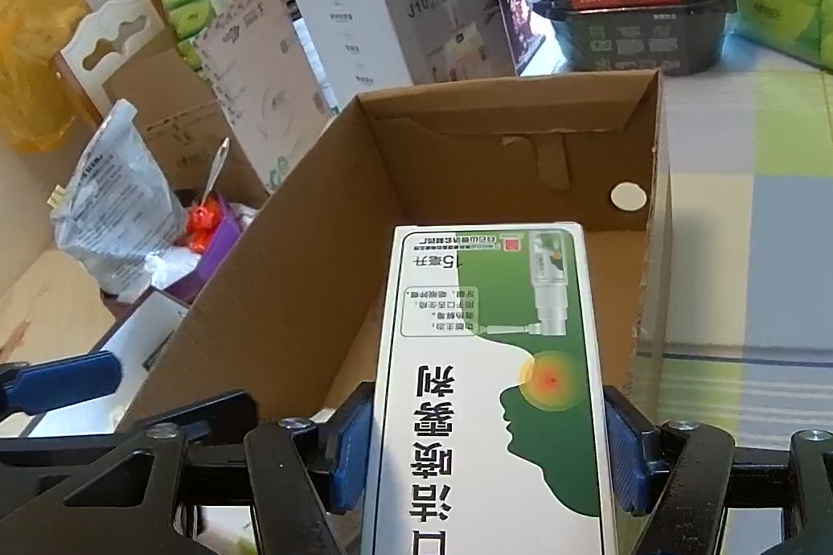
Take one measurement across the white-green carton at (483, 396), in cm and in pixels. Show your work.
Real span ≈ 4.4 cm
Edges: (375, 394), (603, 400)
Span in pixels = √((603 - 375)² + (400 - 394)²) = 228 px
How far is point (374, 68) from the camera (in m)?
0.497
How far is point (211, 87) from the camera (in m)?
1.001
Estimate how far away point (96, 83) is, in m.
1.071
